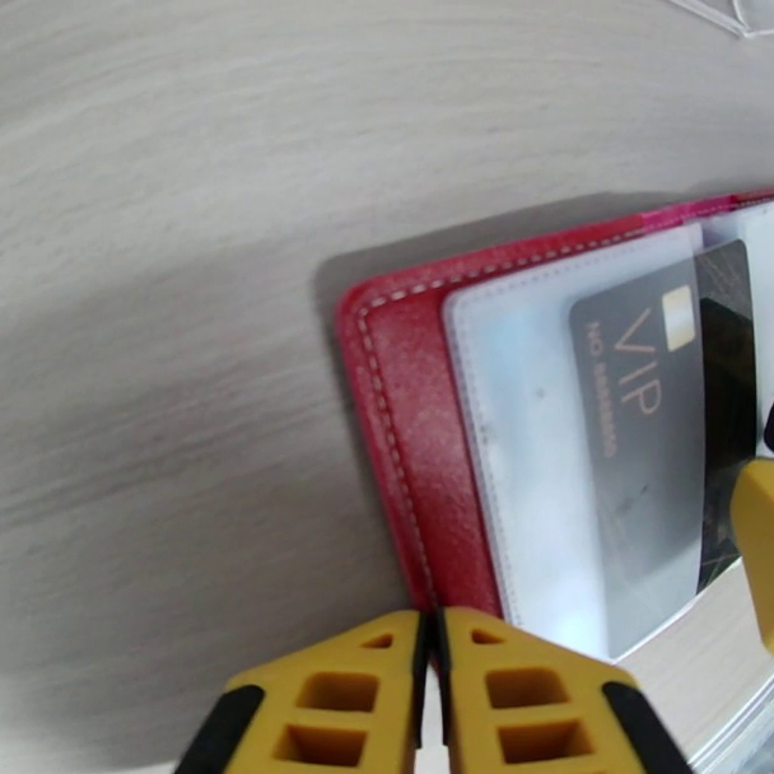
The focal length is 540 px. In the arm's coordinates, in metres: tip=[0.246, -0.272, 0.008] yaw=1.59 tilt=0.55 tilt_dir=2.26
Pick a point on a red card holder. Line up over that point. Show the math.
Red card holder: at (391, 331)
Going straight down, the gripper lands at: (422, 639)
Offset right in the image ≈ -0.008 m
Offset up in the image ≈ 0.056 m
Image right, in the arm's axes = (cos(yaw), sin(yaw)) = (cos(1.59), sin(1.59)) = (-0.019, 1.000)
Image up, in the arm's axes = (-sin(yaw), cos(yaw)) = (-1.000, -0.019)
Move = offset right × image right + offset up × image up = -0.008 × (-0.019, 1.000) + 0.056 × (-1.000, -0.019) = (-0.056, -0.009) m
Goal = tip + move = (0.246, -0.272) + (-0.056, -0.009) = (0.190, -0.281) m
Distance to move = √((-0.056)² + (-0.009)²) = 0.057 m
Lined up before moving (within 0.02 m)? 0.057 ≥ 0.02, so no
